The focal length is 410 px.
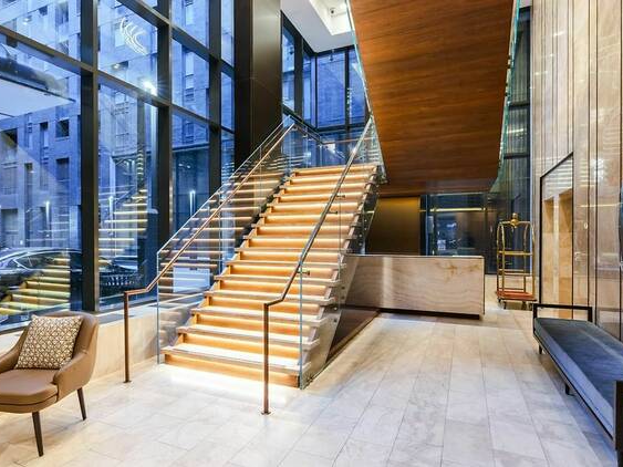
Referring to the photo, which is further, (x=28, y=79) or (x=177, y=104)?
(x=177, y=104)

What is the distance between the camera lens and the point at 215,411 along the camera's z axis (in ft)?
11.6

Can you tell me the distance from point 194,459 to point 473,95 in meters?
5.54

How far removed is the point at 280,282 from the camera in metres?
5.54

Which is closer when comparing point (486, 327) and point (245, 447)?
point (245, 447)

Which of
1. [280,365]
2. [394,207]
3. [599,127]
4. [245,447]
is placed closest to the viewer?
[245,447]

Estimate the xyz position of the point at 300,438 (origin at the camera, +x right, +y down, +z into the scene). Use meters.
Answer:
(-0.09, 1.56, 3.11)

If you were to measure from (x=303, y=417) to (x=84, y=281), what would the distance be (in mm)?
3401

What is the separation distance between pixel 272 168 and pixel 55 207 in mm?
4101

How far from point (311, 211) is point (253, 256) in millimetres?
1342

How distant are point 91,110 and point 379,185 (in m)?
5.84

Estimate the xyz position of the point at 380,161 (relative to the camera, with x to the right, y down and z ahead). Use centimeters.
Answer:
(129, -139, 799)

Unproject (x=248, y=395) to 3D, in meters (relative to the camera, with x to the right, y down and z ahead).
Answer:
(-0.62, 1.57, 3.92)

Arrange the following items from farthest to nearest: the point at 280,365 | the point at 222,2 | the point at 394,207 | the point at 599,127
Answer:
the point at 394,207, the point at 222,2, the point at 599,127, the point at 280,365

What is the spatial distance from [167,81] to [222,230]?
2533mm

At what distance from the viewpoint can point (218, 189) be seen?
7.08 metres

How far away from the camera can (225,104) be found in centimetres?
834

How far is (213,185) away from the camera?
7754 millimetres

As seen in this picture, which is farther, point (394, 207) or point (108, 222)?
point (394, 207)

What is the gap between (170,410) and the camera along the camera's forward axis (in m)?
3.54

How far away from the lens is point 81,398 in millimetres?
3250

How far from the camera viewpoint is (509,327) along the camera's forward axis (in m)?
7.24

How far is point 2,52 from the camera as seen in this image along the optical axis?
4.22 m
